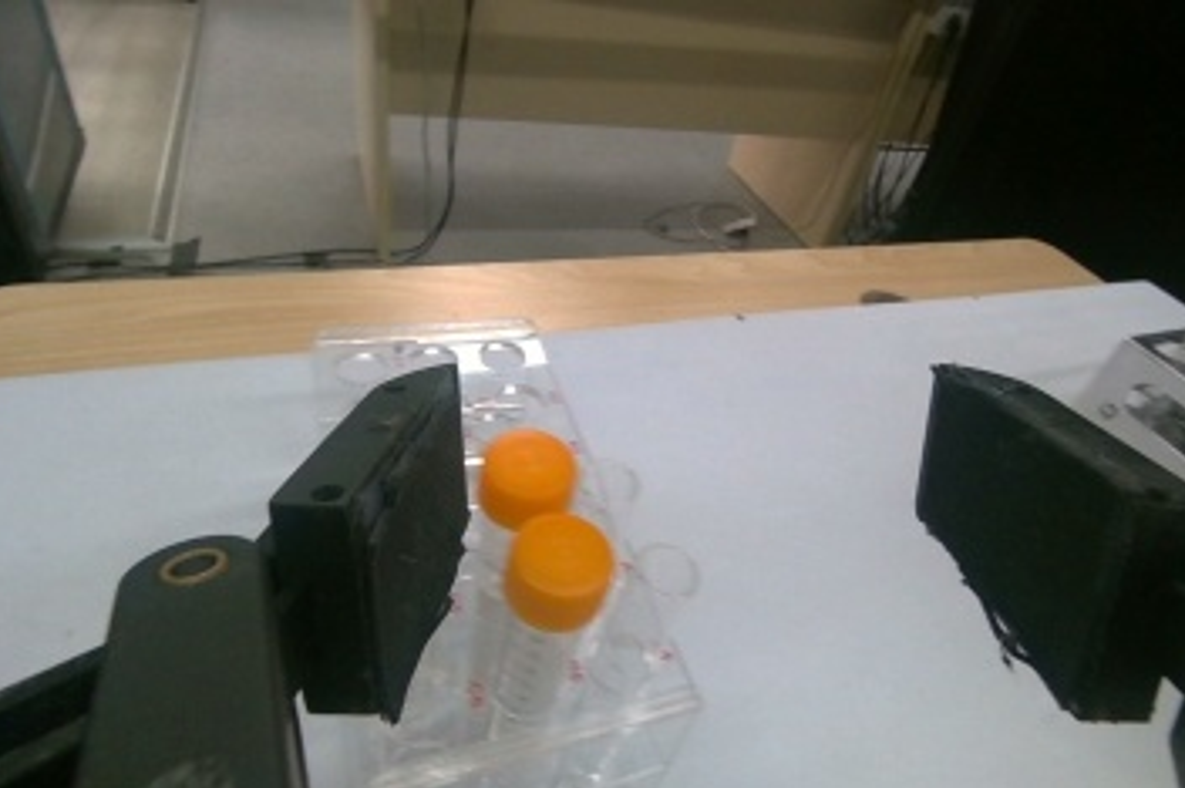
Is the orange cap @ x=563, y=557's width under 40 mm? Format: JSON -> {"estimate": true}
What's the camera's distance to the orange cap @ x=563, y=557 (mm)? Format: JSON -> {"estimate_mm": 138}
